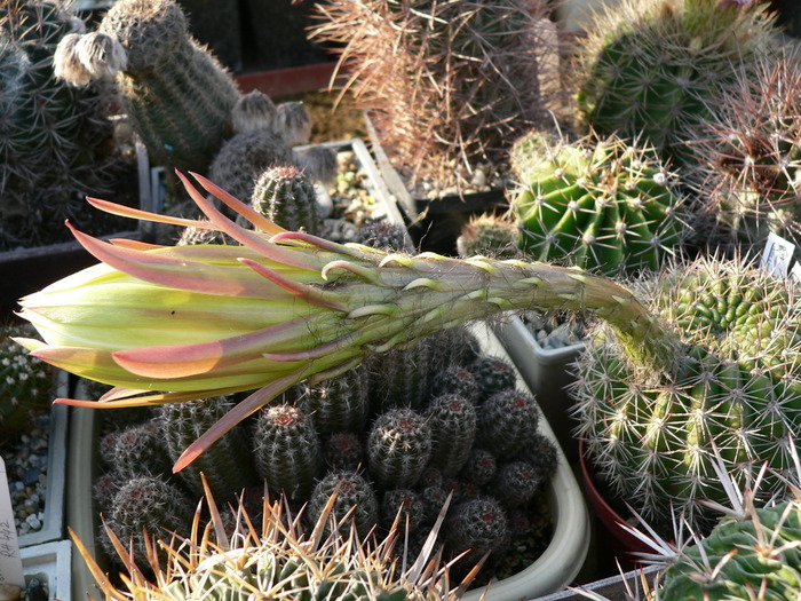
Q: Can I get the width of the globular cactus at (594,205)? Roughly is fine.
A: 62 mm
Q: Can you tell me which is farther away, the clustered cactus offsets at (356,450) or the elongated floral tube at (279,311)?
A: The clustered cactus offsets
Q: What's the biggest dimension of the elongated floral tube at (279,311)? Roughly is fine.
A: 149 mm
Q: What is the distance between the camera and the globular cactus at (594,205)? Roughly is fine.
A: 410 mm
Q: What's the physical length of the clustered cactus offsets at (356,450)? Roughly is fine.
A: 134 mm
